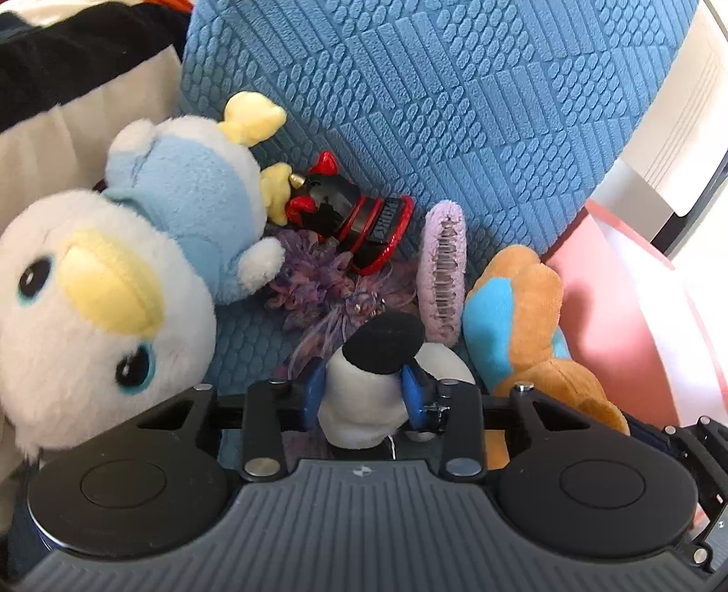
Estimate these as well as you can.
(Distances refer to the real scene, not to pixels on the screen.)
Point [159, 136] and point [354, 502] are 20 centimeters apart.
Between point [559, 225] and point [77, 272], the distance is 33 centimeters.
From where the picture was taken, point [77, 272] is about 9 centimeters away.
Seen from the camera, point [461, 156] lies at a depth of 25 centimeters.
